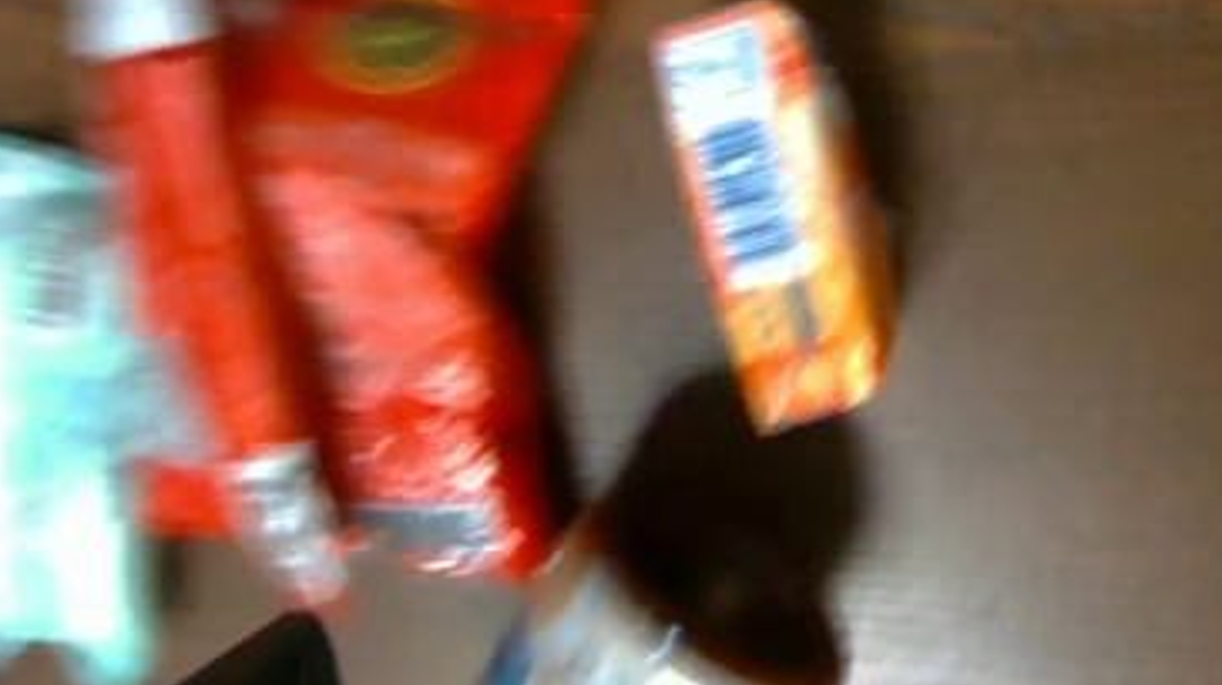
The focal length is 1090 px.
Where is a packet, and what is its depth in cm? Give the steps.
Pixel: (760, 125)
Edges: (723, 12), (843, 411)
Size in the image = sqrt((843 - 723)^2 + (411 - 12)^2) = 417 px
Real size ≈ 7.4 cm
Depth = focal length * real size / size in the image = 1090 * 7.4 / 417 = 19.3 cm
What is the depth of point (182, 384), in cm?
23.1
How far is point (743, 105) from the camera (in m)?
0.192
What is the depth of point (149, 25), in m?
0.206
